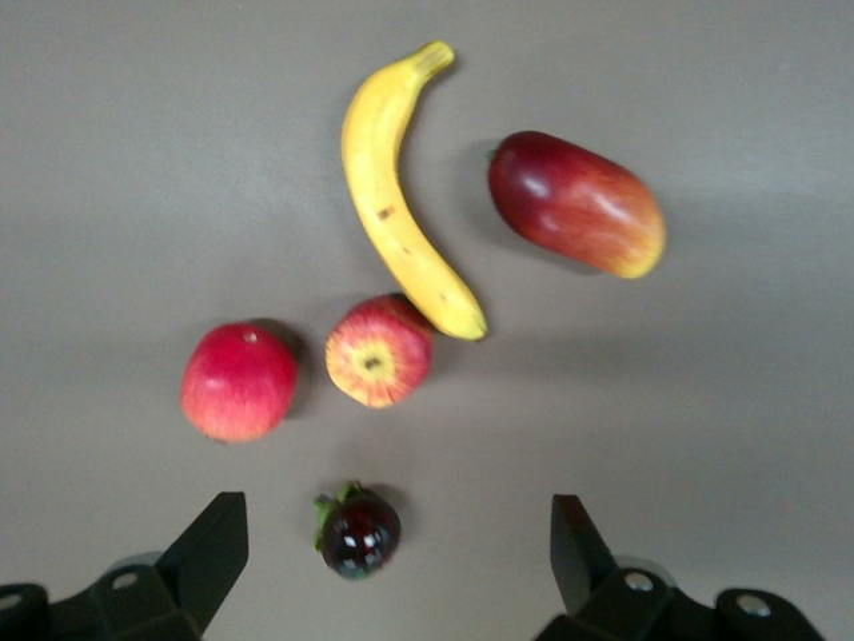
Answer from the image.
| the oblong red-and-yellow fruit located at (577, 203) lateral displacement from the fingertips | Right 0.094 m |
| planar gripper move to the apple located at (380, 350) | Left 0.021 m; up 0.033 m |
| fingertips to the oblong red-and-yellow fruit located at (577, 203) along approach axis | 0.145 m |
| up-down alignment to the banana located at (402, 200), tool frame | Up 0.127 m |
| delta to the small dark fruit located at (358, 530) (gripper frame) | Left 0.043 m; down 0.103 m; forward 0.199 m |
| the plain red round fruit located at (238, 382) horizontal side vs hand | Left |
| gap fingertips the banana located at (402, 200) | 0.219 m |
